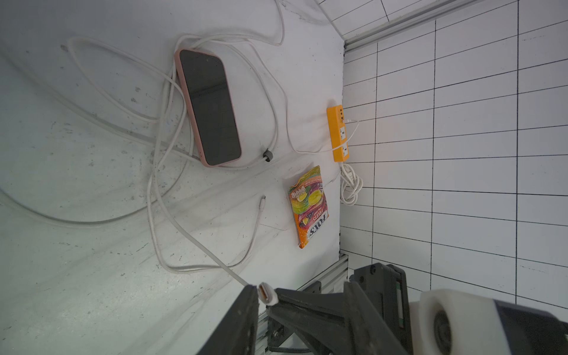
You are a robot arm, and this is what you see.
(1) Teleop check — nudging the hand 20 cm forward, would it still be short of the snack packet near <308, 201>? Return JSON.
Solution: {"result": true}
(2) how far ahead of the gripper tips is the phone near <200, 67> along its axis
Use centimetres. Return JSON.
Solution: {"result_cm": 24.9}
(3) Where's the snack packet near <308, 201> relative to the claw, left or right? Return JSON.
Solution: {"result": "right"}
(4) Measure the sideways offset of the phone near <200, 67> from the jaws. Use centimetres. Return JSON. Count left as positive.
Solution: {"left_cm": 12.7}
